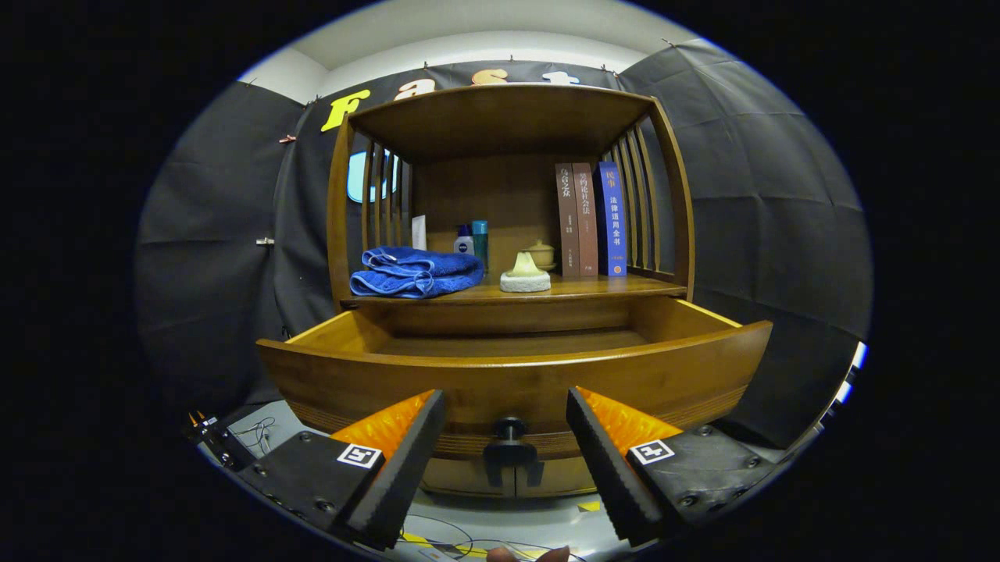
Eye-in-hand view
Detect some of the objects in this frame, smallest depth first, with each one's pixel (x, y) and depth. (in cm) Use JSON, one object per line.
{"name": "blue towel", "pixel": [395, 272], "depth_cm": 35.0}
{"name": "white scrub brush", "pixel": [525, 276], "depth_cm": 35.2}
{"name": "wooden cabinet", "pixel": [638, 339], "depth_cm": 38.5}
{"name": "blue book", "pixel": [612, 236], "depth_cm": 45.2}
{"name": "brown book", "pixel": [566, 195], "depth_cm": 45.8}
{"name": "brown book", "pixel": [587, 226], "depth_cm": 46.6}
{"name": "teal bottle", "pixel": [479, 228], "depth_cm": 54.2}
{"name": "yellow ceramic pot", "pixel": [542, 254], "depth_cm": 54.2}
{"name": "white tube", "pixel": [419, 238], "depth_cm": 56.1}

